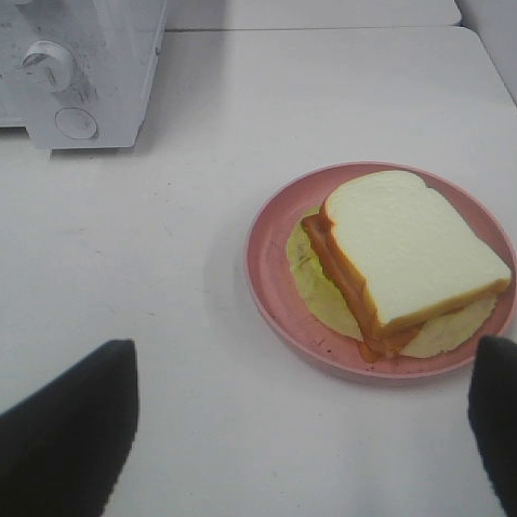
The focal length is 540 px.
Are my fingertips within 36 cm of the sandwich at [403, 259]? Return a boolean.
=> true
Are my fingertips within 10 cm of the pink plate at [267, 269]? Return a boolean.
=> false
